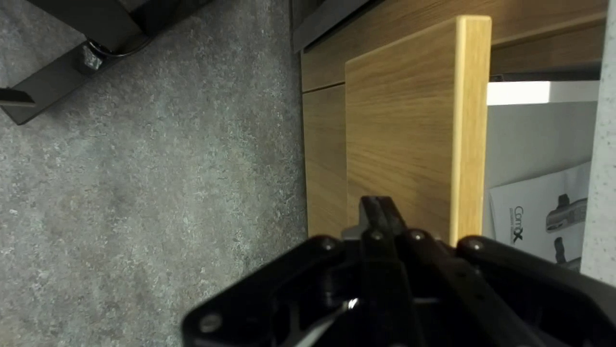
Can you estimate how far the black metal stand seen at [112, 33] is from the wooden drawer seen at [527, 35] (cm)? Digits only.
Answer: 72.4
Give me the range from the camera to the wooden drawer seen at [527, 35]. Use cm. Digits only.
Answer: 24.9
